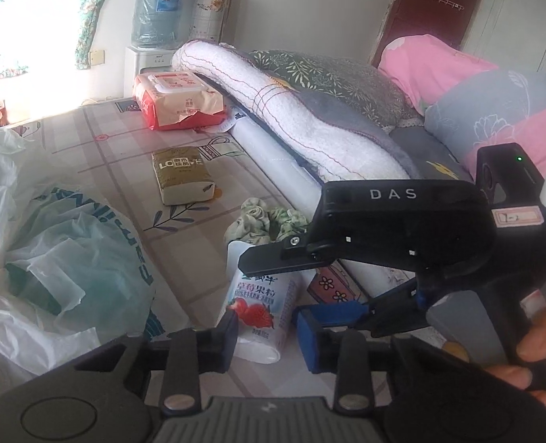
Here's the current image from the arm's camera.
> What's the range from the camera to the point at [261, 306]?
Seen from the camera, the point at [261, 306] lies at a depth of 17.2 cm.
> Tell me the distance from the viewpoint to the point at [304, 107].
In camera coordinates, the point at [304, 107] has a depth of 36.9 cm.
> Which is nearer to the camera, would you say: the white plastic bag at [27, 254] or the tissue pack at [181, 175]?
Of the two, the white plastic bag at [27, 254] and the tissue pack at [181, 175], the one nearest the camera is the white plastic bag.
> What distance separates the surface at [102, 110] from the camera?
The surface at [102, 110] has a depth from the camera of 42.3 cm.
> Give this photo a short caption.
Gripper over a cluttered table
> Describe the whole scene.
A black gripper reaches over a wooden surface towards a white item with a red design. A crumpled pale plastic bag lies on the left, and a few small packages sit further back. Folded bedding and pink and grey fabric are piled on the right.
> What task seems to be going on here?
Picking up a small white package
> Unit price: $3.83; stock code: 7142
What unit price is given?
$3.83
